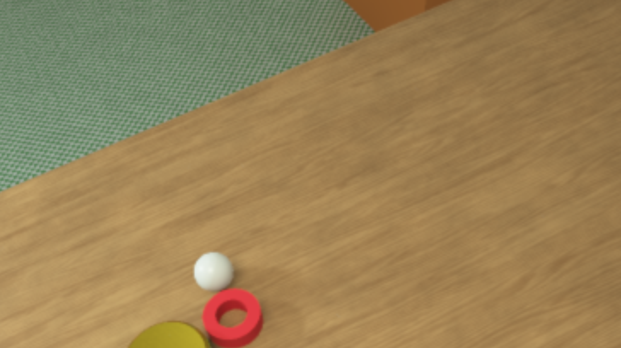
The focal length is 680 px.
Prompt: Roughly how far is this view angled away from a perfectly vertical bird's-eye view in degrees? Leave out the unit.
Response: 43

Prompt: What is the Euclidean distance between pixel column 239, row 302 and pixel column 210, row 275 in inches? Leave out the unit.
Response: 1.6

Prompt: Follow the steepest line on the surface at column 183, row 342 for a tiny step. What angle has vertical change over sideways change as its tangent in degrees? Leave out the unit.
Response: 0

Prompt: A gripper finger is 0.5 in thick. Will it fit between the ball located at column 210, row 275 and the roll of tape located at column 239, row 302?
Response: no

